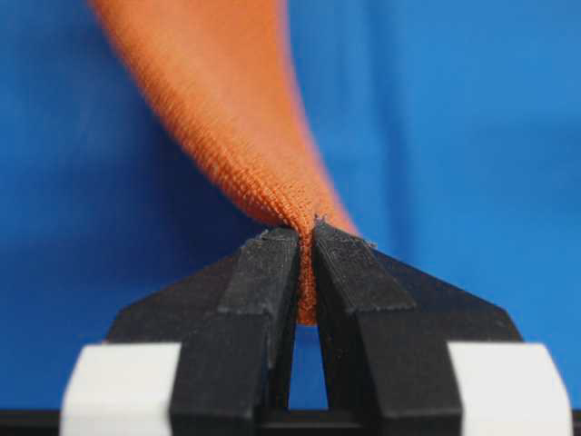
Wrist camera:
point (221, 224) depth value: 30.4 cm
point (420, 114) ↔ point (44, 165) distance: 20.7 cm
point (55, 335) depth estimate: 28.9 cm
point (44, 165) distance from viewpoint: 31.0 cm
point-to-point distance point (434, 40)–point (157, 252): 19.7 cm
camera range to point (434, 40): 33.2 cm
